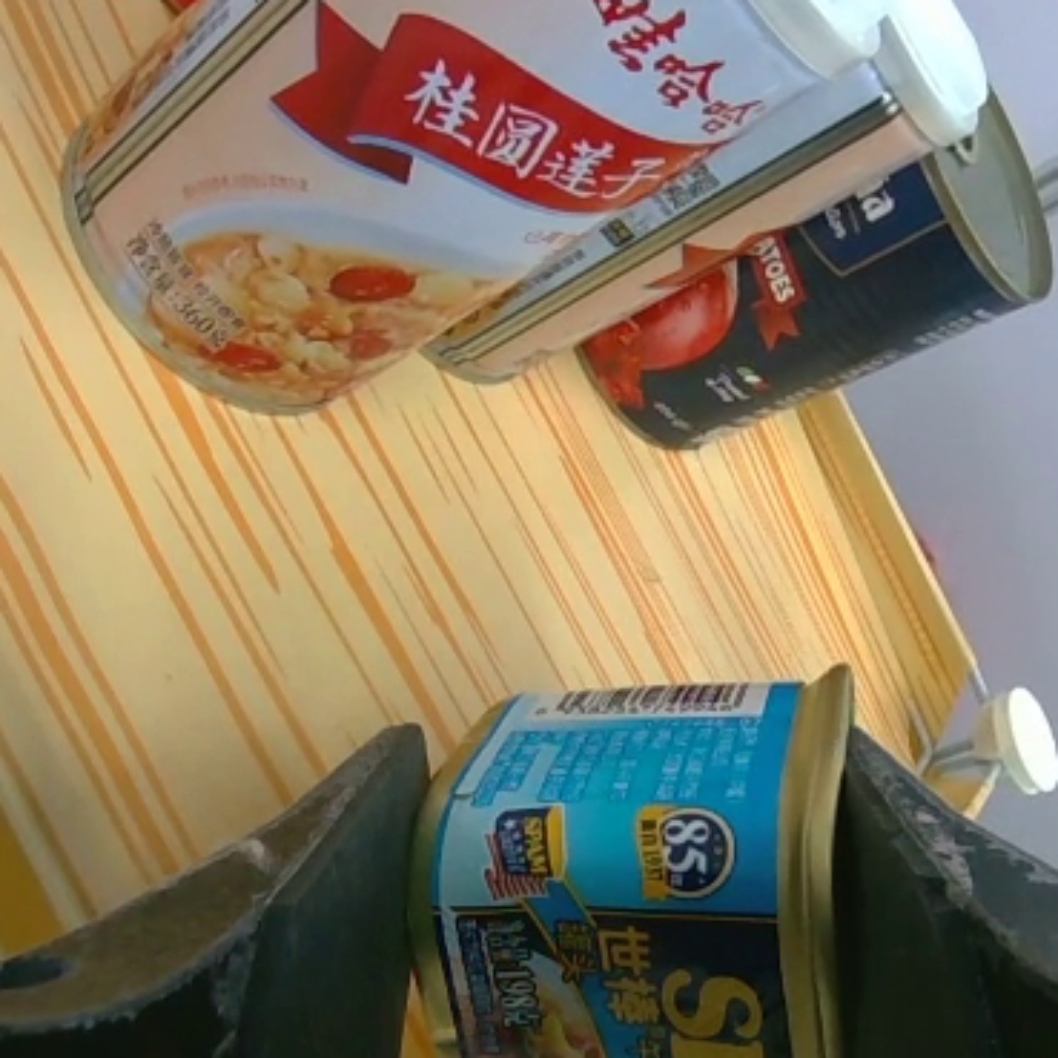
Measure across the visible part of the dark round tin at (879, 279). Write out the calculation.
True span ≈ 12.1 cm
Edge pixels: (635, 425), (1034, 188)
Span in pixels = √((1034 - 635)² + (425 - 188)²) = 464 px
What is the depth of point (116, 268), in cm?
18.0
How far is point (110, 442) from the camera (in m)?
0.172
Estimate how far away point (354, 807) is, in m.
0.111
